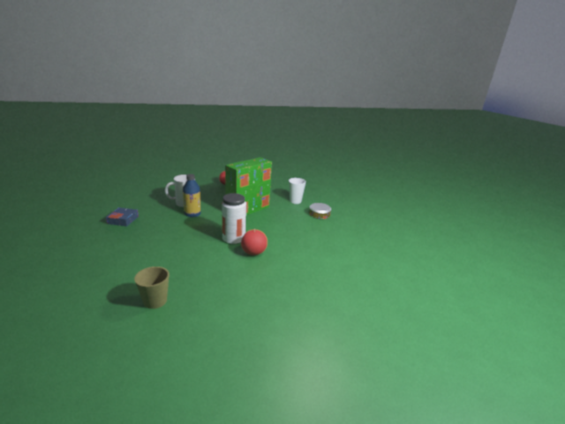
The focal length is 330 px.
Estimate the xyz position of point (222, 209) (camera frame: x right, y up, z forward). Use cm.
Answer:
(-18.8, 0.7, 103.6)

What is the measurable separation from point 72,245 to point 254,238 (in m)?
0.56

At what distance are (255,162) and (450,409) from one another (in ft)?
3.05

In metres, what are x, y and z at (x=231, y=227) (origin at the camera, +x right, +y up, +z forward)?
(-0.161, -0.049, 1.044)

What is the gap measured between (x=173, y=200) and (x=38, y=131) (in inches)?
58.63

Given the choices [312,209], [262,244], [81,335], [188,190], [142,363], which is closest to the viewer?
[142,363]

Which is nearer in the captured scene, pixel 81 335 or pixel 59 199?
pixel 81 335

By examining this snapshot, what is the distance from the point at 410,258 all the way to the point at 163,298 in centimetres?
75.8

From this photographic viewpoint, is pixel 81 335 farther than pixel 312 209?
No

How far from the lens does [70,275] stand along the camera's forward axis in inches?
34.66

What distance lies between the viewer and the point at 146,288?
0.75 m

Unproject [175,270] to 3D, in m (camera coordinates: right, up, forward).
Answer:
(-0.303, -0.166, 0.929)

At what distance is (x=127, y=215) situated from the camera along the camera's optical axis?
1145 mm

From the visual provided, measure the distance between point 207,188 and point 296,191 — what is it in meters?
0.41

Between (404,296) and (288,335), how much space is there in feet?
1.17

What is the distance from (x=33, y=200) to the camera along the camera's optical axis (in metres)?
1.25

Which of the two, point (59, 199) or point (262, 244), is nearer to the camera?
point (262, 244)

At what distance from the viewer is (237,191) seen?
46.93 inches

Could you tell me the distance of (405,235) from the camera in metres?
1.21

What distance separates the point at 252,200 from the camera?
1266mm

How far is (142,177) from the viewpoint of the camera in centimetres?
155.4

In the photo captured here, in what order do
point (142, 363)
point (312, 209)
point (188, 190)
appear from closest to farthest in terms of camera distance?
1. point (142, 363)
2. point (188, 190)
3. point (312, 209)

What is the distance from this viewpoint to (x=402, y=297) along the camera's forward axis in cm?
89.3
